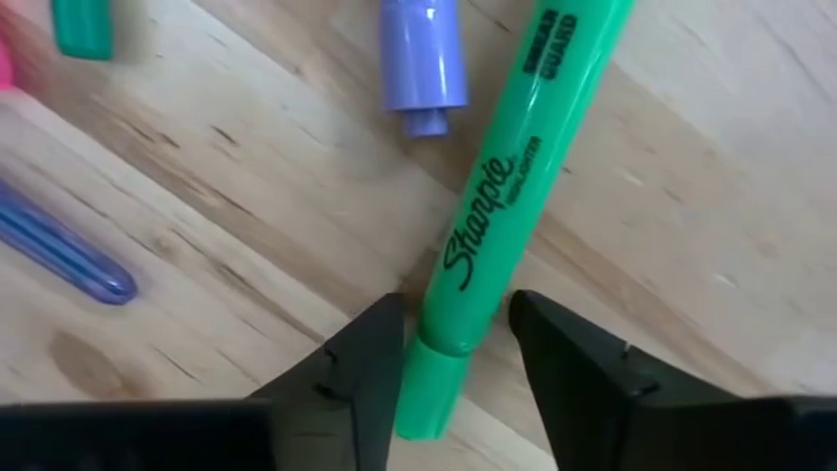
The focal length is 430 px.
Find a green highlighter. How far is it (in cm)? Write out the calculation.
Pixel: (504, 208)
Edge pixels: (463, 195), (534, 226)
Size in pixels = √((534 − 463)² + (226 − 195)²) = 77 px
Actual size ≈ 1.5 cm
Distance = focal length × actual size / size in pixels = 430 × 1.5 / 77 = 8.4 cm
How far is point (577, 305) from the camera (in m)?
0.096
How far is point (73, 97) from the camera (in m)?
0.084
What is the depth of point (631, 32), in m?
0.079
